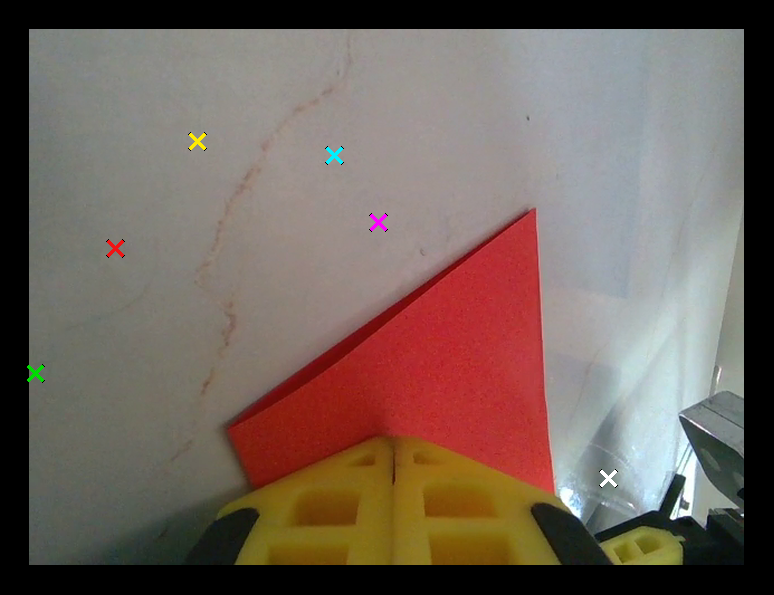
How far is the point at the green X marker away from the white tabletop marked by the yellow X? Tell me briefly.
About 3.3 centimetres, straight-line.
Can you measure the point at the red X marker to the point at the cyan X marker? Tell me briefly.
Just about 3.5 centimetres.
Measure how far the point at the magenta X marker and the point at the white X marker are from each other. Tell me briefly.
~23.8 centimetres
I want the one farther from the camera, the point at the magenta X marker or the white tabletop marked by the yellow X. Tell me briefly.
It would be the point at the magenta X marker.
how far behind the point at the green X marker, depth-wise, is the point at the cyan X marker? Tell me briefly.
2.3 centimetres farther.
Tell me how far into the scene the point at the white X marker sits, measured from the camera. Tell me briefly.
Looks like 24.6 centimetres.
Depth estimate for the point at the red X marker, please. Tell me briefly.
5.1 centimetres, roughly.
